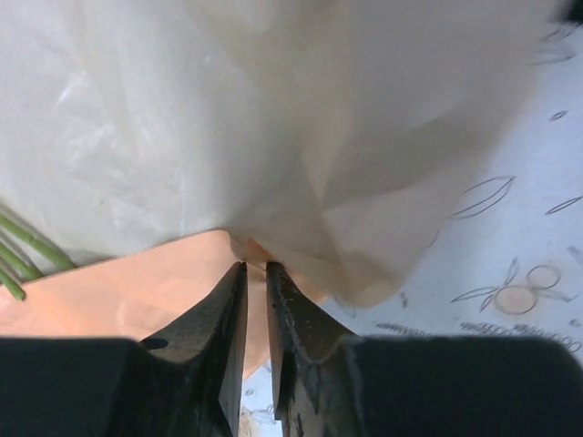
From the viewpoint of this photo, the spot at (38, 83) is 0.150 m away.
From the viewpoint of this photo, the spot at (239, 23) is 0.126 m away.
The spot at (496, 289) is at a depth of 0.133 m.
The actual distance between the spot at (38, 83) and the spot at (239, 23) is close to 0.088 m.
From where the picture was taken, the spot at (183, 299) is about 0.163 m away.
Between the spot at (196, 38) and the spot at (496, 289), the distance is 0.129 m.
